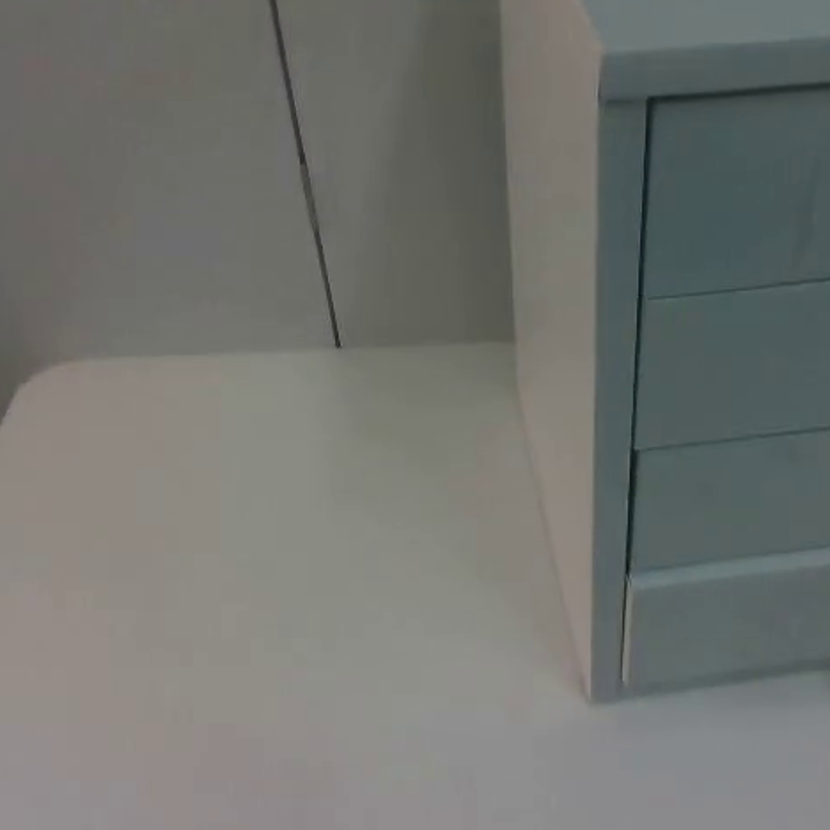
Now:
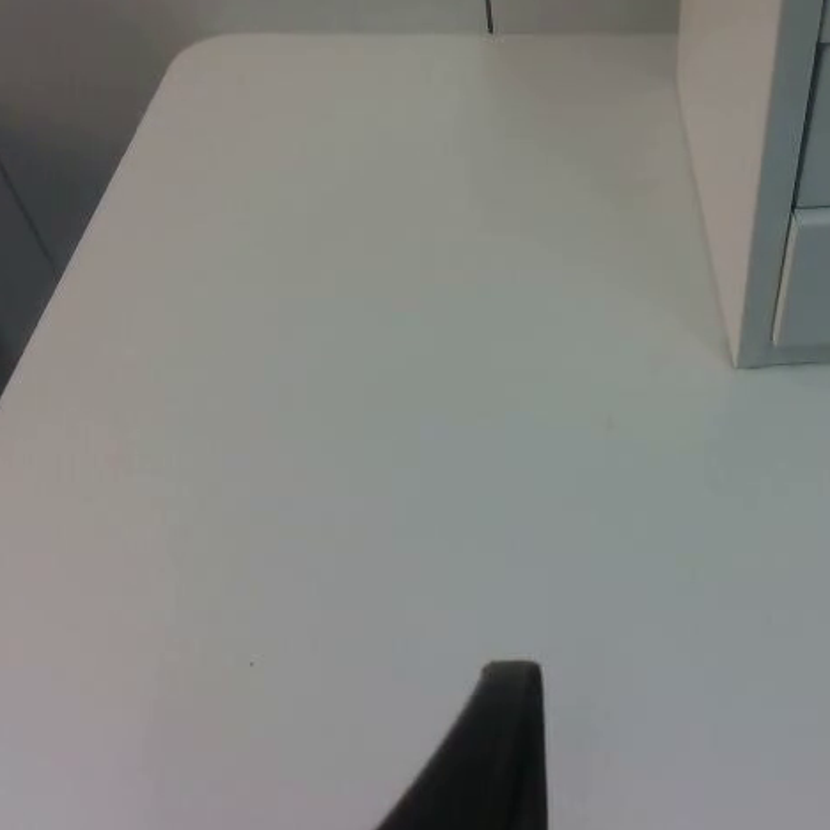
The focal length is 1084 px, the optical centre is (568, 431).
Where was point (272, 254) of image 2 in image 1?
[121, 610]
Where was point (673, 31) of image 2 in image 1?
[512, 337]
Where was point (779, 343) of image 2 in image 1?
[629, 683]
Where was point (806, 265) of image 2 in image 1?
[645, 618]
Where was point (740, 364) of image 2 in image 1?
[595, 700]
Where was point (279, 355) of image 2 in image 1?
[129, 730]
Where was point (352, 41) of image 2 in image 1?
[201, 362]
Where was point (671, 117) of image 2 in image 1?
[515, 429]
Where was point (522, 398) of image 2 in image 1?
[381, 758]
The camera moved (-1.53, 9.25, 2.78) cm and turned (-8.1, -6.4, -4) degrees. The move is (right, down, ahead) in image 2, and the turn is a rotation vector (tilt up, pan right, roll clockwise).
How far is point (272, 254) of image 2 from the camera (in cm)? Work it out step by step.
Same point in image 1: (121, 610)
Lens distortion: small
Corrected for the turn = (121, 610) rotated by (8.1, 6.4, 4) degrees = (256, 425)
Shift in y = 425 - 254 = 171 px
Pixels from centre = 425 - 431 = -6 px
Depth = (focal length * move down - pixels from centre * move ahead) / shift = (1084 * 9.25 - (-6) * 2.78) / 171 = (10027 - (-16.68)) / 171 = 10043.68 / 171 = 58.7 cm
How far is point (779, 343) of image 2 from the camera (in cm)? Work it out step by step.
Same point in image 1: (629, 683)
Lens distortion: small
Corrected for the turn = (629, 683) rotated by (8.1, 6.4, 4) degrees = (737, 535)
Shift in y = 535 - 343 = 192 px
Pixels from centre = 535 - 431 = 104 px
Depth = (focal length * move down - pixels from centre * move ahead) / shift = (1084 * 9.25 - 104 * 2.78) / 192 = (10027 - 289.12) / 192 = 9737.88 / 192 = 50.7 cm
